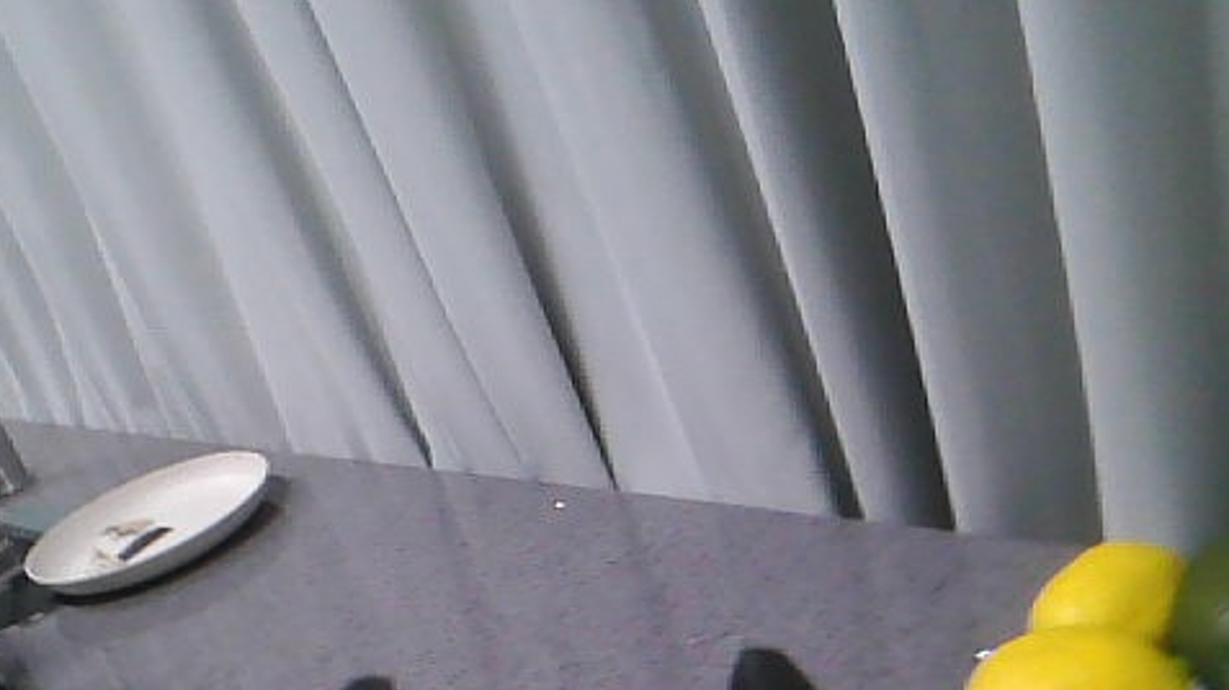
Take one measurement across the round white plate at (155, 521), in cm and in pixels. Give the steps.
Actual span ≈ 20.6 cm
Edge pixels: (37, 581), (267, 466)
Apparent span = sqrt((267 - 37)^2 + (581 - 466)^2) = 257 px
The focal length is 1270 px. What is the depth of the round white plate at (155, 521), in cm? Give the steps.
Distance from the camera = focal length * actual span / apparent span = 1270 * 20.6 / 257 = 101.8 cm
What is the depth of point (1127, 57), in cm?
55.8
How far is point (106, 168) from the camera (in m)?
1.159
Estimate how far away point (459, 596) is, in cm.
84.6
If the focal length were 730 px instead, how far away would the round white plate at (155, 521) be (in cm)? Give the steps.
Distance from the camera = focal length * actual span / apparent span = 730 * 20.6 / 257 = 58.5 cm
